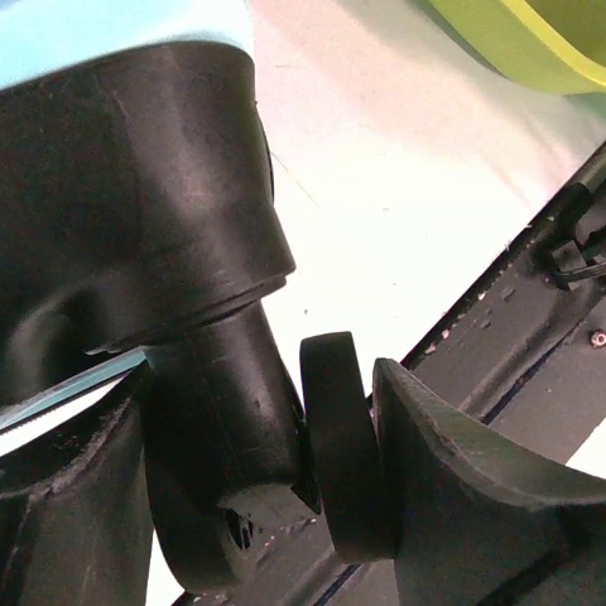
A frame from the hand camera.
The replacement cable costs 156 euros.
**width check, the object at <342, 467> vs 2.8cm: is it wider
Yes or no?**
No

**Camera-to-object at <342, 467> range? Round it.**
Approx. 12cm

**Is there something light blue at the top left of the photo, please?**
Yes, there is something light blue in the top left corner.

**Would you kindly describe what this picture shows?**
A close-up view shows black gripper fingers and a thick black plastic part above a white surface, with a scuffed dark bar running diagonally, a yellow-green object at the top right and something light blue at the top left.

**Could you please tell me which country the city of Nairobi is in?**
Kenya

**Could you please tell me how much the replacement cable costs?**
The replacement cable costs 156 euros.

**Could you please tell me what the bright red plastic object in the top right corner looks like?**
It's yellow-green, not red, with a curved rim.

